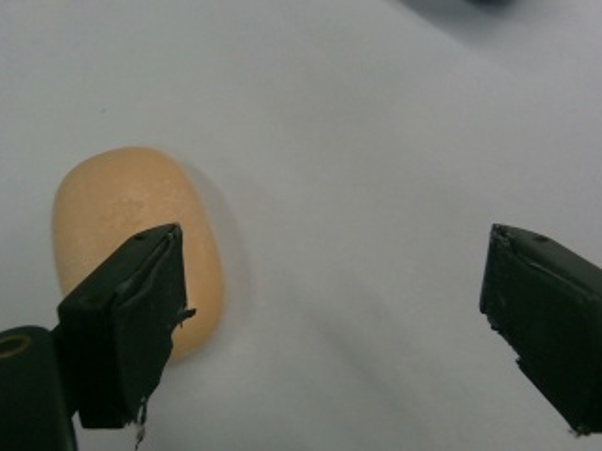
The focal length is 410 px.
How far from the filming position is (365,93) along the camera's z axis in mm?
215

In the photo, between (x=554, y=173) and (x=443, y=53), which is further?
(x=443, y=53)

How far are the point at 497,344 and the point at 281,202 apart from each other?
0.360ft

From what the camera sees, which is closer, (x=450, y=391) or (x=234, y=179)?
(x=450, y=391)

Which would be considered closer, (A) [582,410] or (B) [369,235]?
(A) [582,410]

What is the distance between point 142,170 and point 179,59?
8.7 cm

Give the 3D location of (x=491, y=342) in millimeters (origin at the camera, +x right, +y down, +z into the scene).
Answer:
(78, 48, 168)

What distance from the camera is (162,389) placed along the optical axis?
154mm

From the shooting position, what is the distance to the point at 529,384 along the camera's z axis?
16.2 centimetres

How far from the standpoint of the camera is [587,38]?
9.52 inches

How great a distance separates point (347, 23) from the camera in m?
0.23

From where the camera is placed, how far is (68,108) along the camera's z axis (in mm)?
200

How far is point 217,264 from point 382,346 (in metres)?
0.07

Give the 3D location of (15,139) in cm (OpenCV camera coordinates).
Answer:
(-13.5, -4.1, 19.1)

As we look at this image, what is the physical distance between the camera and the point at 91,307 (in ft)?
0.20

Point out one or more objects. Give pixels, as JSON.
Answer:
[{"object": "roll", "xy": [126, 226]}]

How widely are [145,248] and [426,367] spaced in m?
0.13

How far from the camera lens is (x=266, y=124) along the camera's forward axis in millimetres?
203
